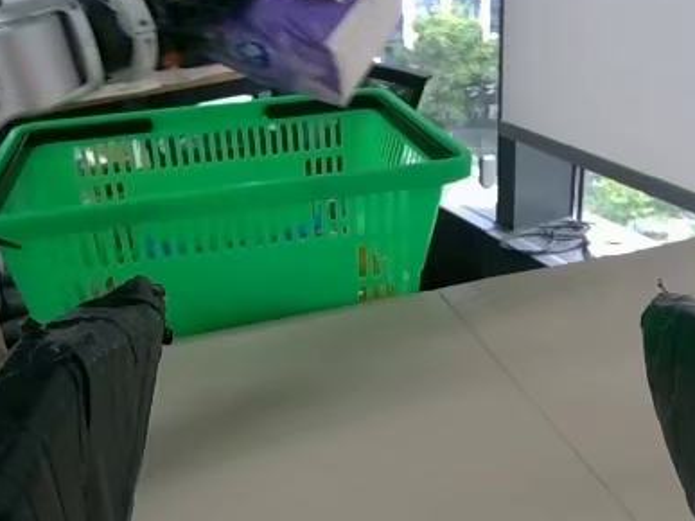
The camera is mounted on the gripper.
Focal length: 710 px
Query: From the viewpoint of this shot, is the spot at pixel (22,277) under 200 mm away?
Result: no
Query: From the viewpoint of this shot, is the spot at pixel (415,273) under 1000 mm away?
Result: yes
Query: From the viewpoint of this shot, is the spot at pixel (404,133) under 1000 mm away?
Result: yes
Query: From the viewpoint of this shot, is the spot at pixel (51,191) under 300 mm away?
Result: no
